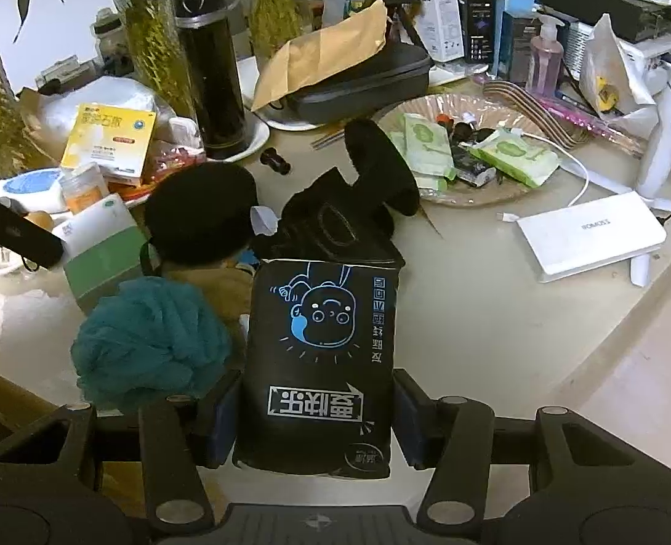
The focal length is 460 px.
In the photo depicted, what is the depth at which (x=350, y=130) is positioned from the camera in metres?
0.452

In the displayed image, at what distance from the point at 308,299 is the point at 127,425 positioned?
6.9 cm

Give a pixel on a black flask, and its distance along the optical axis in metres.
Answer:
[210, 71], 0.500 metres

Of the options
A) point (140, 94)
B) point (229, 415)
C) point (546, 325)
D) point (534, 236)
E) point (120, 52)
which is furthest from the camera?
point (120, 52)

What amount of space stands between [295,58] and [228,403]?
543 mm

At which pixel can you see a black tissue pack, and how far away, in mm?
(321, 360), 133 mm

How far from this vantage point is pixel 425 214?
1.615ft

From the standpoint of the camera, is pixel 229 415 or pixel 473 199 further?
pixel 473 199

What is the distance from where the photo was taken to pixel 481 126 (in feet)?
1.957

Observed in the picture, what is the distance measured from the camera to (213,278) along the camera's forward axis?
0.404 metres

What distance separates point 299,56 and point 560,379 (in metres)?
0.488

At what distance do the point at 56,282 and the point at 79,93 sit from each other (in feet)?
1.064

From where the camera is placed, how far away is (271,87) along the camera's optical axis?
55.9 centimetres

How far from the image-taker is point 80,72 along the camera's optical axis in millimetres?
836

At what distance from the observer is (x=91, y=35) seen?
0.901 m

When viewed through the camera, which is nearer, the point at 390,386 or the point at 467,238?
the point at 390,386

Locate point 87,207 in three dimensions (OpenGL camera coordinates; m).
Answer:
(-0.290, 0.076, -0.482)

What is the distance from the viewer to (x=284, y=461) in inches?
4.82

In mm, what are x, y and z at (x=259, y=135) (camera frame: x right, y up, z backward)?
(-103, 186, -604)
